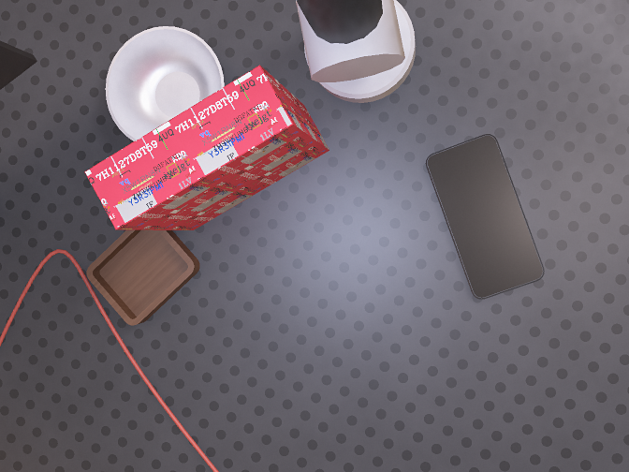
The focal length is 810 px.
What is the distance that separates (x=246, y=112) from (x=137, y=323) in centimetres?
32.1

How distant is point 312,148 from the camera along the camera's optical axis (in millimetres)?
800

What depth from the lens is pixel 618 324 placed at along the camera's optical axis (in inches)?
32.27

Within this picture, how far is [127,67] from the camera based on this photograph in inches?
34.37

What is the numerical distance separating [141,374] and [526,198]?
455 mm

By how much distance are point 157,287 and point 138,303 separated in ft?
0.091

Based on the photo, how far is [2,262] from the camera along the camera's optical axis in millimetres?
926

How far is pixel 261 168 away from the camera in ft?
2.493

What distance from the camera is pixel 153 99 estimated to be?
0.892 meters

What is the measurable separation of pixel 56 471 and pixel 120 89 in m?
0.431

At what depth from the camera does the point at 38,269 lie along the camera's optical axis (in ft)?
3.000

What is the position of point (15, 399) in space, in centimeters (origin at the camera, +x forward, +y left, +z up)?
(92.4, 33.8, -18.5)

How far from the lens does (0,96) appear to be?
925mm

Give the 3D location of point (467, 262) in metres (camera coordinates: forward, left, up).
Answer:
(0.835, -0.158, -0.028)

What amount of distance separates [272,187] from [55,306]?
0.281 meters

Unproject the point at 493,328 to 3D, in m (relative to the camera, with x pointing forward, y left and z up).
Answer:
(0.839, -0.186, -0.096)

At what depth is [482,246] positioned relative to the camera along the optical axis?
833 mm

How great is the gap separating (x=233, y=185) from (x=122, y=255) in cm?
20.0
